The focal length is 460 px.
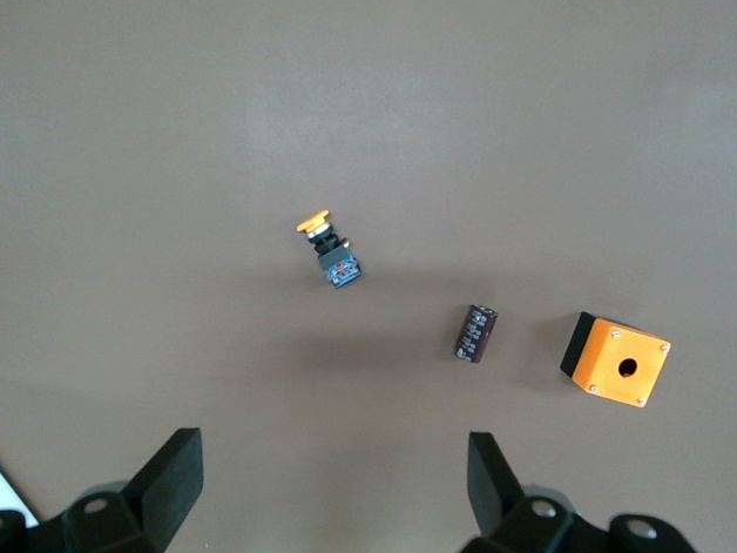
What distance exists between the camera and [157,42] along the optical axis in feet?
1.512

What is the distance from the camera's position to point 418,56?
1.547 ft

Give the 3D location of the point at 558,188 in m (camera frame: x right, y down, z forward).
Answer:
(0.211, -0.098, 0.502)

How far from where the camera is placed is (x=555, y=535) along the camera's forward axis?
0.096 m

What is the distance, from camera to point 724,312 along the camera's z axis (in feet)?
1.760

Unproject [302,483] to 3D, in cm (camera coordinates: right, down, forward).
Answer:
(-8.2, 25.6, 56.0)

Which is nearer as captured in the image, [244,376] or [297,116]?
[297,116]

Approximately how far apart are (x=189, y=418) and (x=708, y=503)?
2.197 feet

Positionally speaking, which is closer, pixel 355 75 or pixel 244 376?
pixel 355 75

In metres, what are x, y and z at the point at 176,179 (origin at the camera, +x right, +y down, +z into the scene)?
(-0.206, -0.105, 0.487)

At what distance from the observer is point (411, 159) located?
49.1 centimetres

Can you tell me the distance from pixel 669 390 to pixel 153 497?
61.6 centimetres

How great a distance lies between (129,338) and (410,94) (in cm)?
41.5

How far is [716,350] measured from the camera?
0.545 metres

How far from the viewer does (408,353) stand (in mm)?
533

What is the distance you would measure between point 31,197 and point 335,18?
37.6 centimetres

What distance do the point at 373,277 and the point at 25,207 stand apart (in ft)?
1.266

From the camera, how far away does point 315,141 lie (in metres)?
0.484

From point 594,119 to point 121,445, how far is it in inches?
26.02

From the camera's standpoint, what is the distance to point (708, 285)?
530 mm

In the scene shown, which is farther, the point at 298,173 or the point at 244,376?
the point at 244,376
